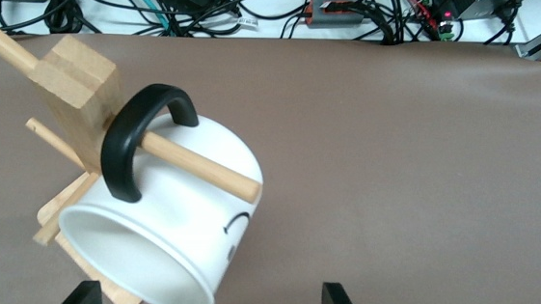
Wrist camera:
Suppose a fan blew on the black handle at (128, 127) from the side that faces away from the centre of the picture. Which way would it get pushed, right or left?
Right
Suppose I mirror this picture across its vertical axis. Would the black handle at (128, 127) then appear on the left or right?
Right
